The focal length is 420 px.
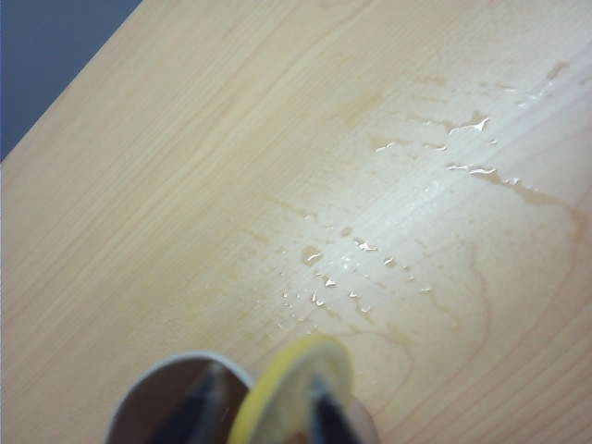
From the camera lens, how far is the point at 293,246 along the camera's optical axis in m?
0.237

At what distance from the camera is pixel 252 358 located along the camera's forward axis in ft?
0.747

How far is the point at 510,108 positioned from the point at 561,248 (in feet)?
0.233

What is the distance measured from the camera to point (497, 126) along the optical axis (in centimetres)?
20.2

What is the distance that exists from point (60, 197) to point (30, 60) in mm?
140

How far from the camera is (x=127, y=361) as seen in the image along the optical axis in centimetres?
27.1

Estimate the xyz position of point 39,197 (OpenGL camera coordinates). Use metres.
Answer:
(-0.239, 0.023, -0.382)

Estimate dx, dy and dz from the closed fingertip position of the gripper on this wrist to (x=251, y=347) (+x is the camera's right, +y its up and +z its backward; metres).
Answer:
(-0.020, -0.030, -0.135)

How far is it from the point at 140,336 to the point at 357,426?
158mm

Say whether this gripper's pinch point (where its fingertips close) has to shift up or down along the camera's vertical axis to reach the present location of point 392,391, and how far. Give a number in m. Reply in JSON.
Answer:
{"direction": "down", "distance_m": 0.038}

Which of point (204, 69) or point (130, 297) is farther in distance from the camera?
point (204, 69)

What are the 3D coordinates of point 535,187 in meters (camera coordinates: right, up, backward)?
(0.102, 0.016, -0.186)

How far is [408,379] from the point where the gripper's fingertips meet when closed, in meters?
0.112

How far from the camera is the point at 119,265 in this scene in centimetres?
30.2

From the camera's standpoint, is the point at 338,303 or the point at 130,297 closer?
the point at 338,303

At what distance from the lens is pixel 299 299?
0.738ft

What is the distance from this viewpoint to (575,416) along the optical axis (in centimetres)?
15.5

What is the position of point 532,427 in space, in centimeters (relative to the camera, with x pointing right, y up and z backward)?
(8.7, -7.8, -16.1)

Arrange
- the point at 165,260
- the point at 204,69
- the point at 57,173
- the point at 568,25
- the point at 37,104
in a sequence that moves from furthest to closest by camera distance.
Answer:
the point at 37,104, the point at 57,173, the point at 204,69, the point at 165,260, the point at 568,25

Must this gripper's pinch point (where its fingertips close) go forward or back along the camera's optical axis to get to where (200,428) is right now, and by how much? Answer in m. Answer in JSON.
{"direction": "back", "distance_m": 0.017}

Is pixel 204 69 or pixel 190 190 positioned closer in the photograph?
pixel 190 190

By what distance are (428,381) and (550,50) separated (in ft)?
0.541

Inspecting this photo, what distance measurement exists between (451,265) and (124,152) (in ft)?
0.887

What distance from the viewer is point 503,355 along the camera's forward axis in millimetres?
173

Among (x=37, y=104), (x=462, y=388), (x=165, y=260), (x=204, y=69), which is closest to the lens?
(x=462, y=388)

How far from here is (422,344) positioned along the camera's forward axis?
0.619 feet

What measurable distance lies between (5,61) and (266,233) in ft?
1.059
